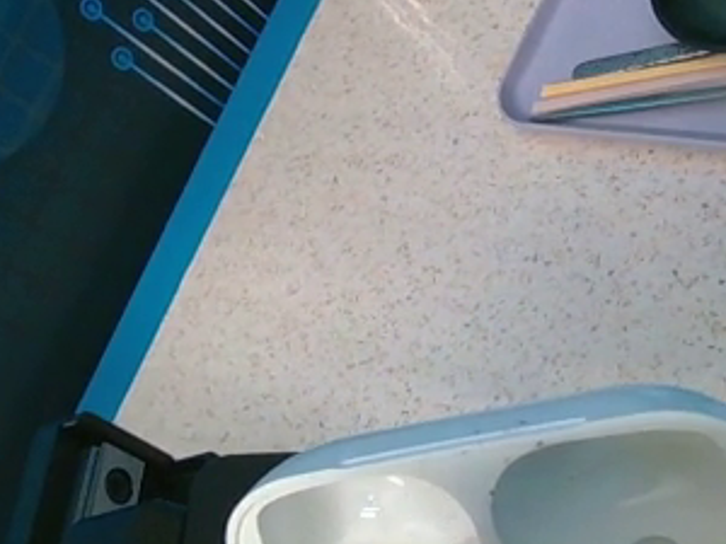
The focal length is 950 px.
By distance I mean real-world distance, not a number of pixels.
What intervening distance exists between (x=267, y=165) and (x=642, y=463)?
0.663 m

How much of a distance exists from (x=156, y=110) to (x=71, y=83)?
2.86 inches

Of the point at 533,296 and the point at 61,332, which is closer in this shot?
the point at 533,296

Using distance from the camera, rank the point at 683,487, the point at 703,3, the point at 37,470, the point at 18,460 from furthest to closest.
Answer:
the point at 18,460
the point at 703,3
the point at 37,470
the point at 683,487

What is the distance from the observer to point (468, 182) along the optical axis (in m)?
0.580

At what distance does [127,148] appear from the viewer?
0.790 metres

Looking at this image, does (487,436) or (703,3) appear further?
(703,3)

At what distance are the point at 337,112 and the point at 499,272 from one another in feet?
0.772

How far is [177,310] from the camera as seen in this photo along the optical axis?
2.384 feet

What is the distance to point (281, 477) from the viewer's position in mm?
102

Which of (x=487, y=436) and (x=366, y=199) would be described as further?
(x=366, y=199)

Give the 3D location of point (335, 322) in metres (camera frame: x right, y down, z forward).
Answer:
(-0.016, 0.032, 0.603)

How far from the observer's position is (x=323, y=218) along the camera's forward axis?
2.169 ft

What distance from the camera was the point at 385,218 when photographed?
2.026ft

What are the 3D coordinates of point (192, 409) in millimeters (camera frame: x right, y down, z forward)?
(-115, 95, 657)

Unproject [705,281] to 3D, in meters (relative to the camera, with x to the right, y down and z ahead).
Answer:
(0.163, 0.004, 0.439)

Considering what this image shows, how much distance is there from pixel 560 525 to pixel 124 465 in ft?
0.279

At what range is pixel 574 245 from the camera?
0.502m

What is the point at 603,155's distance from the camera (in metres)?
0.518

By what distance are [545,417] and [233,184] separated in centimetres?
68.1

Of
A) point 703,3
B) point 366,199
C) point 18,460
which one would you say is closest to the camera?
point 703,3

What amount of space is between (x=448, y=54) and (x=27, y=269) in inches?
14.05

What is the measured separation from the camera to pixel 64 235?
76.0cm
